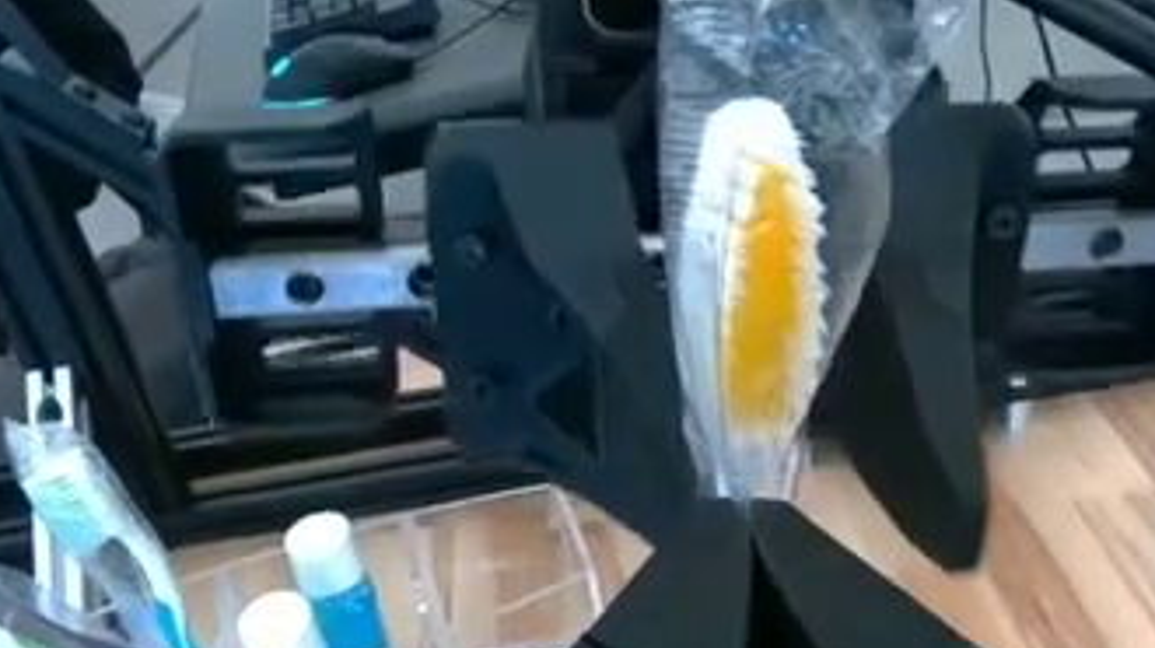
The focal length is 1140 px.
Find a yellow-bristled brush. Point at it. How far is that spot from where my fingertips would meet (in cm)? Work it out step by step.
Where the fingertips would meet: at (742, 546), depth ≈ 10.9 cm
Yellow-bristled brush: at (754, 352), depth ≈ 11.2 cm
Forward = object depth - fingertip depth = 11.2 - 10.9 = 0.3 cm
Right of the fingertips ≈ 0.1 cm
Down from the fingertips ≈ -1.8 cm
Total distance = sqrt(forward^2 + right^2 + down^2) = sqrt(0.3^2 + 0.1^2 + (-1.8)^2) = 1.8 cm
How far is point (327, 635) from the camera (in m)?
0.378
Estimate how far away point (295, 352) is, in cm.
20.4
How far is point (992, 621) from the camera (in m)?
0.436
